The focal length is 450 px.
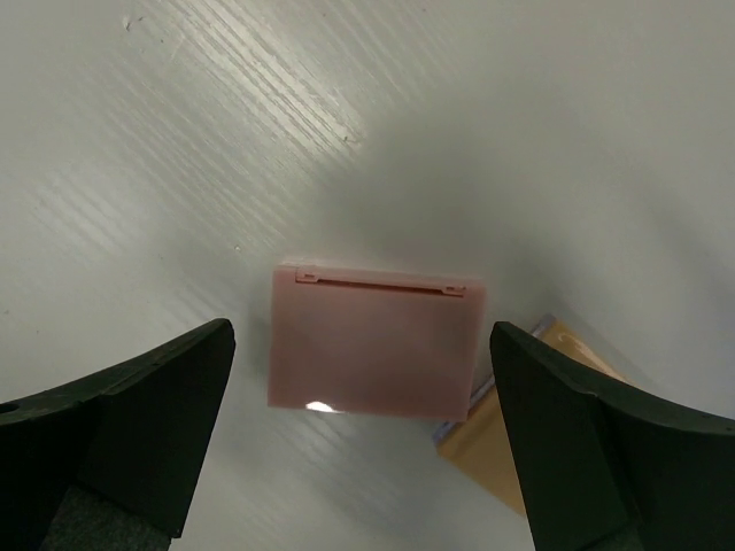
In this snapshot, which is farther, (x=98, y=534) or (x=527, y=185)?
(x=527, y=185)

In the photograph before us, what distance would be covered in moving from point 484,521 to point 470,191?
0.135 m

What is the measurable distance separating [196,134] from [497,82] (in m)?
0.101

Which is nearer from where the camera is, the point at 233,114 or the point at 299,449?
the point at 233,114

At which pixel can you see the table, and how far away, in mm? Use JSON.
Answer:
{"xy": [172, 138], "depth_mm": 149}

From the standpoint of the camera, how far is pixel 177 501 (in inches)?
4.33

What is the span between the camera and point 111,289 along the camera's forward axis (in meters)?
0.159

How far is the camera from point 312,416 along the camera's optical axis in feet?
0.564

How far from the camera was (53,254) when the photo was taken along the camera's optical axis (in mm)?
156

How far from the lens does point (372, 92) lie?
14.7cm

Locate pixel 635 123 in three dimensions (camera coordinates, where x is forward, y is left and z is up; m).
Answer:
(0.151, -0.087, 0.050)

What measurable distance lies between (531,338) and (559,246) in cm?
5.0

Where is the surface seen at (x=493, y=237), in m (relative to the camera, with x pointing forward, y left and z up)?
(0.158, -0.041, 0.012)

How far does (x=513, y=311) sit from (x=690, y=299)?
6.6cm

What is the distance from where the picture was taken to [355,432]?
174 mm

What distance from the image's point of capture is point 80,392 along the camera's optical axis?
0.085 m

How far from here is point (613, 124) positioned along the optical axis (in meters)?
0.151
